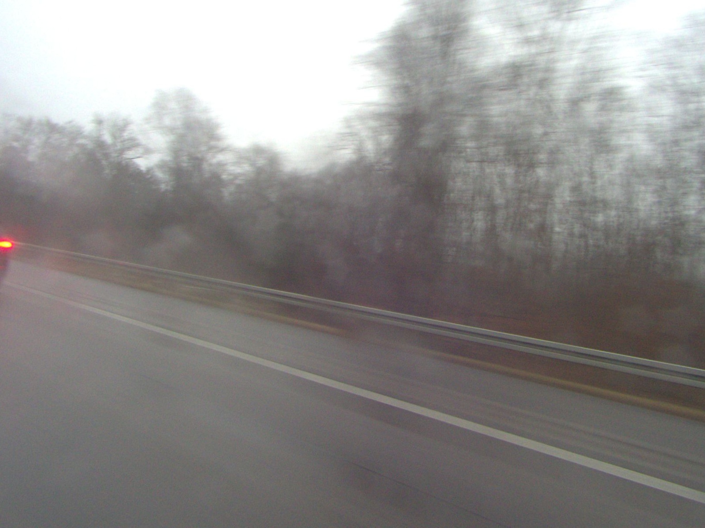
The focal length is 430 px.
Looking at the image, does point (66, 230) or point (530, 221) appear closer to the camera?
point (66, 230)

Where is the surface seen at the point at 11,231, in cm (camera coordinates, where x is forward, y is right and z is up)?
(885, -667, 61)

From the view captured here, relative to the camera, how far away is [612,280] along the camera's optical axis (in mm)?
21871

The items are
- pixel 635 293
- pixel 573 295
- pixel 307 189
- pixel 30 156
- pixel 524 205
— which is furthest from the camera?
pixel 307 189

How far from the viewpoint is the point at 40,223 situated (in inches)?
367

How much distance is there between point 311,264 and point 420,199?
7.30m

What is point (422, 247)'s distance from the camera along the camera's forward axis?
26.5 m

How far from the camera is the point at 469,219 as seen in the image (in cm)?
2156

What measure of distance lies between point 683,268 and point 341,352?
22718mm

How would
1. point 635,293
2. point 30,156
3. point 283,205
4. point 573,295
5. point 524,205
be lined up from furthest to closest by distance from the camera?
point 283,205
point 524,205
point 573,295
point 635,293
point 30,156

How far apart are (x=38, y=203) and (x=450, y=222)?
1988cm

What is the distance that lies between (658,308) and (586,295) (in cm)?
286

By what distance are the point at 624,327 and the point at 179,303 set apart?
16.8 meters

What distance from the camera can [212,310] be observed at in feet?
41.5

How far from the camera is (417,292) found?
82.6 ft

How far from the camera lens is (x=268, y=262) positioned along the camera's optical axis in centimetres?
2818

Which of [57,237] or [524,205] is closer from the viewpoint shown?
[57,237]

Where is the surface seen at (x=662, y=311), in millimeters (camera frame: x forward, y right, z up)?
(16802, 12409, -1836)

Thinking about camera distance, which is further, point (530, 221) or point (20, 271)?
point (530, 221)

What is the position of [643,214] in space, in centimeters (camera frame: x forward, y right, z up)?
(2632, 1813, 301)

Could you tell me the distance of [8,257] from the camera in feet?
29.1

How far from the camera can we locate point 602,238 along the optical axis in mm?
27723

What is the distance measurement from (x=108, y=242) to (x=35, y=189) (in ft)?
139
